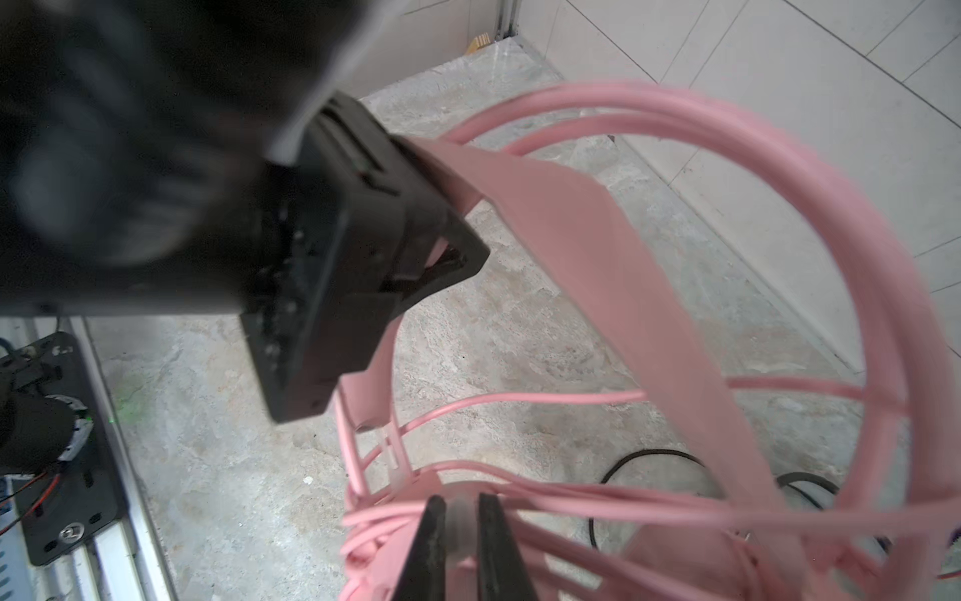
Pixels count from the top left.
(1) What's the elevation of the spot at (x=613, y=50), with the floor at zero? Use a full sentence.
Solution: The spot at (x=613, y=50) is 2.4 in above the floor.
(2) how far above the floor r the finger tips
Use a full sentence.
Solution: To bring its tips level with the floor, the hand must descend 10.5 in.
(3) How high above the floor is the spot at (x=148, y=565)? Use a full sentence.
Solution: The spot at (x=148, y=565) is 0.0 in above the floor.
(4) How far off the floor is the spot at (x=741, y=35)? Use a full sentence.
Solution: Relative to the floor, the height of the spot at (x=741, y=35) is 6.0 in.
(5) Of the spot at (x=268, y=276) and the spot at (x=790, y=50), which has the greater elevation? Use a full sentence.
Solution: Of the spot at (x=268, y=276) and the spot at (x=790, y=50), the spot at (x=268, y=276) is higher.
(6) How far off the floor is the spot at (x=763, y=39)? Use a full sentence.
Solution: Measured up from the floor, the spot at (x=763, y=39) is at 6.3 in.
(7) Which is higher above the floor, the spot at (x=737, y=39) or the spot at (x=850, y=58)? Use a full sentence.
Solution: Of the spot at (x=737, y=39) and the spot at (x=850, y=58), the spot at (x=850, y=58) is higher.
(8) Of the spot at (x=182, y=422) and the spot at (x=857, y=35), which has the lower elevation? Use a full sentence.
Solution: The one that's lower is the spot at (x=182, y=422).
